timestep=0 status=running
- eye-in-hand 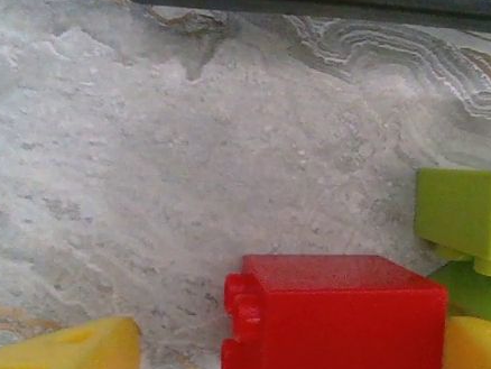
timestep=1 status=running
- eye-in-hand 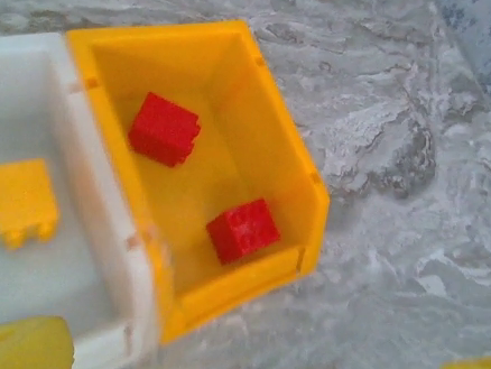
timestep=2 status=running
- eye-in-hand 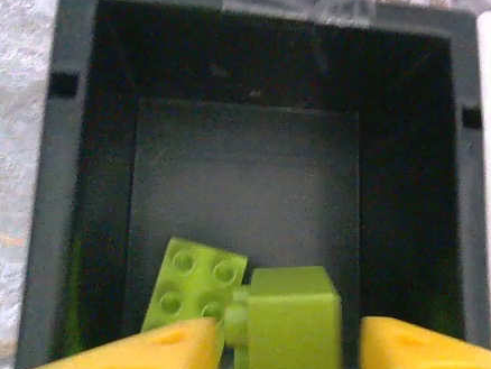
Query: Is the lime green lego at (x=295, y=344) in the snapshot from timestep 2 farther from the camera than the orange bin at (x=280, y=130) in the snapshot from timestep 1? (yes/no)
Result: No.
